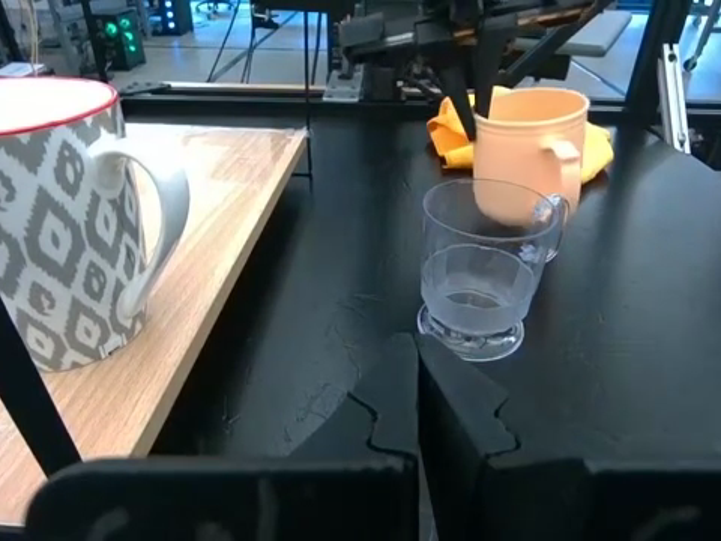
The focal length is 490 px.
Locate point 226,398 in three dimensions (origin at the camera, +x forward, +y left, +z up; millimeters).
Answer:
(255, 70, -67)

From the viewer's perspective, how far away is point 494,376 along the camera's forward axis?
0.889ft

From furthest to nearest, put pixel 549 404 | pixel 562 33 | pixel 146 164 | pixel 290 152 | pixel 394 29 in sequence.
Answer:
pixel 562 33
pixel 290 152
pixel 394 29
pixel 549 404
pixel 146 164

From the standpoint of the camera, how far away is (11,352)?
0.113 metres

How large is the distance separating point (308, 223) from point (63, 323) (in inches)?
9.62

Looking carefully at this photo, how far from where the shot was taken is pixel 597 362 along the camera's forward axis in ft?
0.915

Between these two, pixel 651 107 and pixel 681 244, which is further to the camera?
pixel 651 107

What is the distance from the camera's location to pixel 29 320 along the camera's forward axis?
0.188 m

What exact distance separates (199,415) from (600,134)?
0.515 metres

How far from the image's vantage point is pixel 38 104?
18.0cm

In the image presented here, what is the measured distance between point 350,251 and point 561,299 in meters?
0.157

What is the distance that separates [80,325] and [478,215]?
8.31 inches

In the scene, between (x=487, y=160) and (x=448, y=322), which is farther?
(x=487, y=160)

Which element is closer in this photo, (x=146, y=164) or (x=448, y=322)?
(x=146, y=164)

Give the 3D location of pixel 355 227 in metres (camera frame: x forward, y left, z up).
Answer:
(0.412, 0.004, 0.036)

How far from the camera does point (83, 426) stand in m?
0.187

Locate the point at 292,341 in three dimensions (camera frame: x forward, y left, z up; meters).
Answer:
(0.292, 0.041, -0.043)

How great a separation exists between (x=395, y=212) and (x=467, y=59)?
0.138m

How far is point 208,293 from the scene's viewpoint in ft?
0.858

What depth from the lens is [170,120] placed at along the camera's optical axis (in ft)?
2.182

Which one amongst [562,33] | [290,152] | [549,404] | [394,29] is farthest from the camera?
[562,33]

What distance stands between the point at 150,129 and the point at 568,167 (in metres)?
0.400

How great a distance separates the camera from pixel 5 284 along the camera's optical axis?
0.176m
